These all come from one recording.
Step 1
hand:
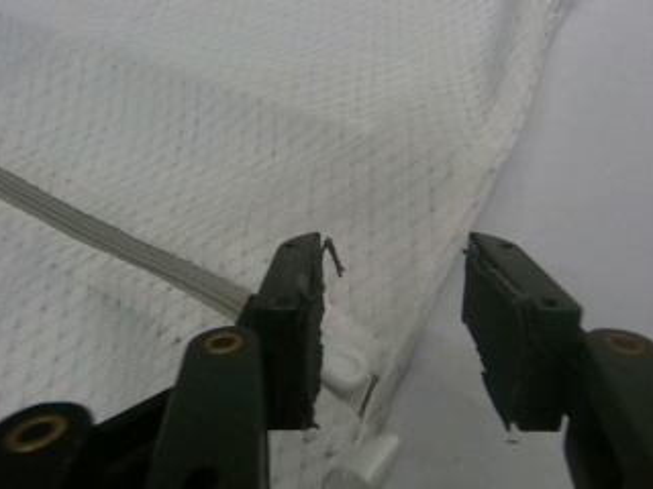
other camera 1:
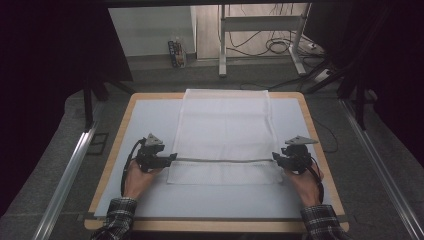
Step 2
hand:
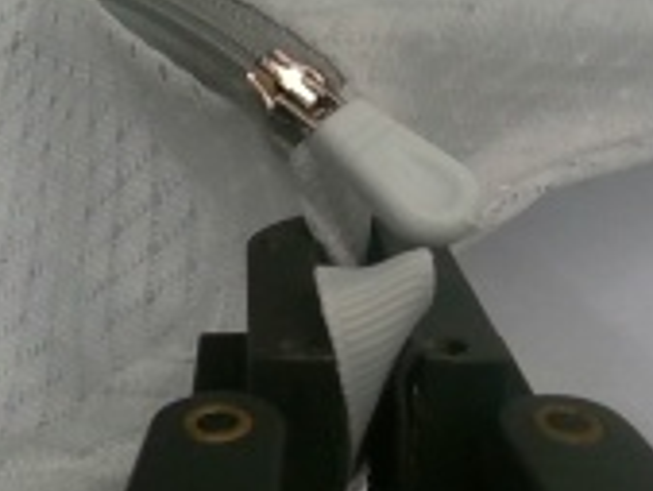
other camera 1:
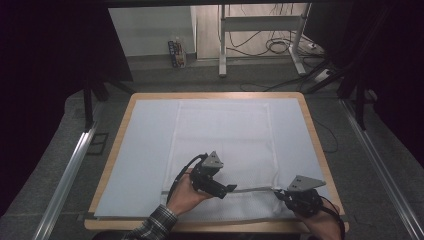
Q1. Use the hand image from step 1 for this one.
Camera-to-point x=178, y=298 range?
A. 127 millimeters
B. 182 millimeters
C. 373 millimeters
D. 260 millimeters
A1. A

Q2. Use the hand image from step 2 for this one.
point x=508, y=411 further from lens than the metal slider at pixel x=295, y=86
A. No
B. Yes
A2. A

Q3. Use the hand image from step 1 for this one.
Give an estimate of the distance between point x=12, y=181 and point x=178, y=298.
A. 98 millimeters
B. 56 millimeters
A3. A

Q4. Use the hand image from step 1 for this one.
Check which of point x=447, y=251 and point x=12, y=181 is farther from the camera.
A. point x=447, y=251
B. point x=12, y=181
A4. B

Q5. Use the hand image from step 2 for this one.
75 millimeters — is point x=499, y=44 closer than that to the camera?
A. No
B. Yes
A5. A

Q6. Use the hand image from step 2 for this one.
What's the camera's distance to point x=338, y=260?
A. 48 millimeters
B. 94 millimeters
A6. B

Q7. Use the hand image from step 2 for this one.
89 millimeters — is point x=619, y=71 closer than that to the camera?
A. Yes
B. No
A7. B

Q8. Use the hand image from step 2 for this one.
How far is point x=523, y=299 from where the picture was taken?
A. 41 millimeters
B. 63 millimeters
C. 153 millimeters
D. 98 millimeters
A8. C

